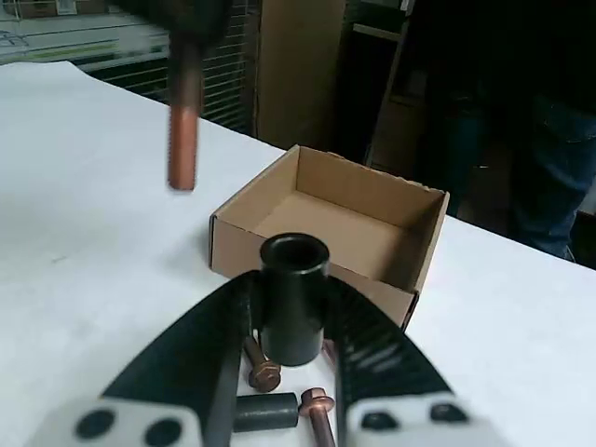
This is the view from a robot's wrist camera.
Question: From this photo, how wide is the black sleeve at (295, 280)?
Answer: 1.8 centimetres

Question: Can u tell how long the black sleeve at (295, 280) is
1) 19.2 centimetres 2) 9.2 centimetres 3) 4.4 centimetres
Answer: 3

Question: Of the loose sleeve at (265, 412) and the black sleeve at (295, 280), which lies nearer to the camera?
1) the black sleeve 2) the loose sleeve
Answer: 1

